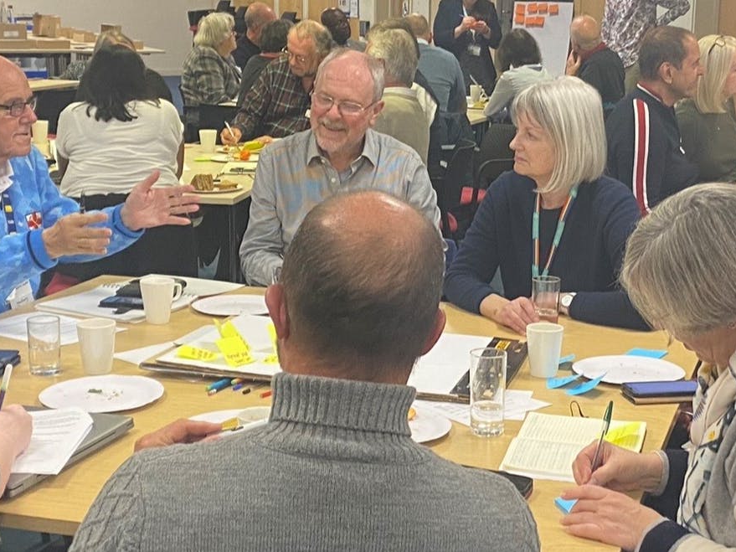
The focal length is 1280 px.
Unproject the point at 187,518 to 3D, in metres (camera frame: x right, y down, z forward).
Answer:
(-0.17, 0.22, 1.18)

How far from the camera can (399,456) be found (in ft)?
3.99

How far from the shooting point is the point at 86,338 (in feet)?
8.73

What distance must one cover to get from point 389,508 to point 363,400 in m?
0.10

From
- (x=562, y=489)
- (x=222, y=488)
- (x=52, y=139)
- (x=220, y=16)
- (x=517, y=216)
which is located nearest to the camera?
(x=222, y=488)

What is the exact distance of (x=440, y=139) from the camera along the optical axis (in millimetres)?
7878

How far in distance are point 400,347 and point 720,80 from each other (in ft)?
17.3

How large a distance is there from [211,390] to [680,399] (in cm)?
93

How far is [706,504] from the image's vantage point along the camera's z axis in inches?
76.1

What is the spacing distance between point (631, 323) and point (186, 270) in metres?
2.83

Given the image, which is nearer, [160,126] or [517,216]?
[517,216]

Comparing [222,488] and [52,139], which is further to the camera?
[52,139]

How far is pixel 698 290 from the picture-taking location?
1.85 metres

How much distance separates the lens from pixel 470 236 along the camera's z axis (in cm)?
371

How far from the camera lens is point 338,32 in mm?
9719

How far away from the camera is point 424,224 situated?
53.7 inches

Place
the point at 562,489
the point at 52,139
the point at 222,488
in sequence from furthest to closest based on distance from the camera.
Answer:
the point at 52,139
the point at 562,489
the point at 222,488

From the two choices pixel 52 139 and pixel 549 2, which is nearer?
pixel 52 139

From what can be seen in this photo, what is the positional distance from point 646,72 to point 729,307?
13.2 ft

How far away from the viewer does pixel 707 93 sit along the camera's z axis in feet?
20.5

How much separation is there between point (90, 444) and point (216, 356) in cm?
58

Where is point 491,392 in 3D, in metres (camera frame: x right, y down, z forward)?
(0.23, 0.21, 2.33)

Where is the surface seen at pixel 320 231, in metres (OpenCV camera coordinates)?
(-0.05, -0.05, 1.31)
